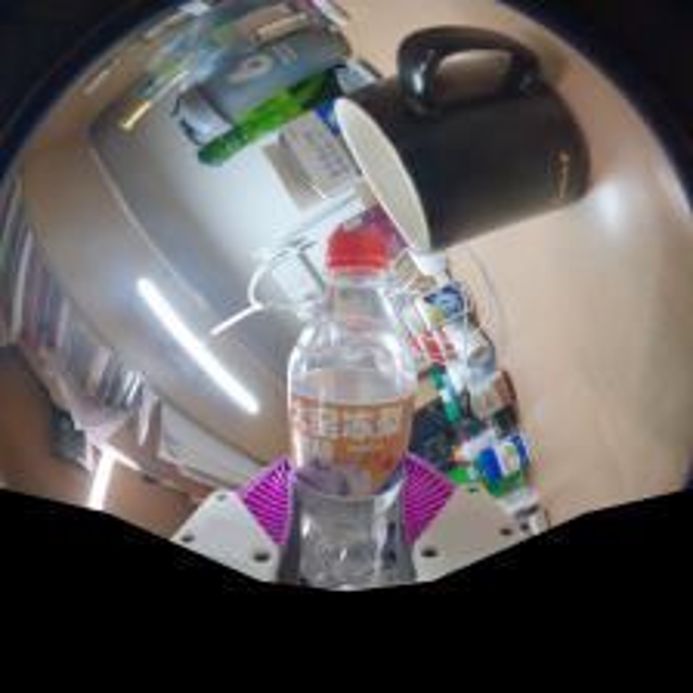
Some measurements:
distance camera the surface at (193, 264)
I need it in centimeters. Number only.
61.3
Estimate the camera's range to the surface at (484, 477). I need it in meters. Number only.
0.418
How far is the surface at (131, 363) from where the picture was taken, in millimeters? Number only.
287
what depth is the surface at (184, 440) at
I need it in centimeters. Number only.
32.6
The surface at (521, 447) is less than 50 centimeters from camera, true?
yep
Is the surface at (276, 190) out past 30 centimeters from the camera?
yep
